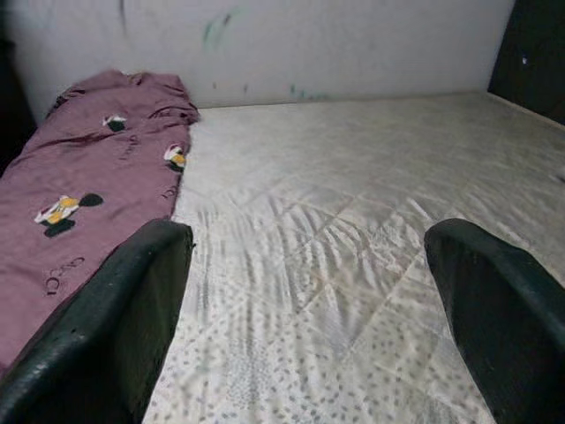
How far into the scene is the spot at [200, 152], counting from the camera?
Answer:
103.2 cm
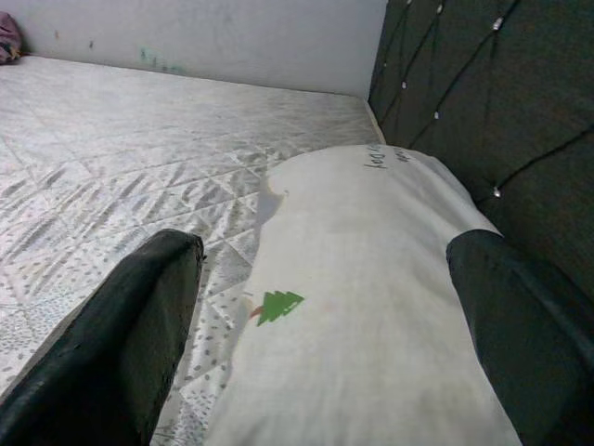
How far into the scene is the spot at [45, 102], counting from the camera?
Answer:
101.2 cm
